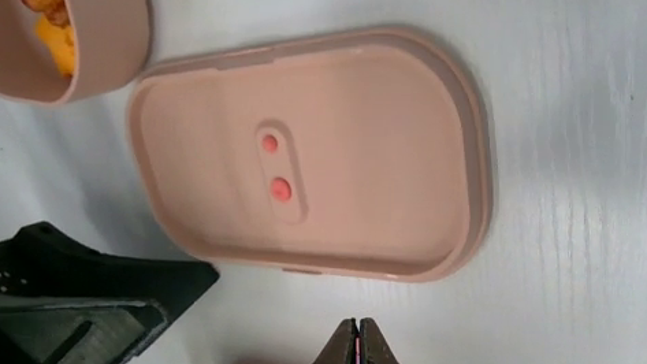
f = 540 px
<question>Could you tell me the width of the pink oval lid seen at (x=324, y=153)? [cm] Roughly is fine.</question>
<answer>Side to side, the width of the pink oval lid seen at (x=324, y=153) is about 10 cm.</answer>
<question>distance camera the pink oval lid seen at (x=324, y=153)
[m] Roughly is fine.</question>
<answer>Along the camera's viewing axis, the pink oval lid seen at (x=324, y=153) is 0.23 m out.</answer>
